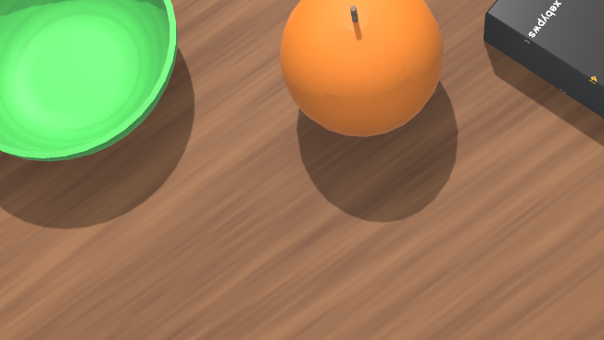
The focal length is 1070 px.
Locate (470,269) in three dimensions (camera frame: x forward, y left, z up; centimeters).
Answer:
(45.9, -7.2, -4.2)

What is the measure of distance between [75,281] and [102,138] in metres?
0.067

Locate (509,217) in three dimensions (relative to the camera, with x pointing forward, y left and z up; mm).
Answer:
(464, -90, -20)

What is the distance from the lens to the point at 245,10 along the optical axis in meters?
0.515

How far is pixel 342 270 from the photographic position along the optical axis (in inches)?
18.33

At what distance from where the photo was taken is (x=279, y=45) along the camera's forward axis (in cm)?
50.6

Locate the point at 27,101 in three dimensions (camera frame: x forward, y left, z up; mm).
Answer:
(509, 131, 33)

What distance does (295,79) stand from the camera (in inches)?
17.59

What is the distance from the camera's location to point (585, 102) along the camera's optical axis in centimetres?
47.2

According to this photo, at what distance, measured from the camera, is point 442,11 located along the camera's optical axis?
0.502 m

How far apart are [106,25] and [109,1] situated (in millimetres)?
12

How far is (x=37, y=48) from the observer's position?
518mm

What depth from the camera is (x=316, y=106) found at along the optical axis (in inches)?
17.55

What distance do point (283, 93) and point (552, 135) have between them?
12.4 centimetres

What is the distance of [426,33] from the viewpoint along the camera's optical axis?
0.440 metres
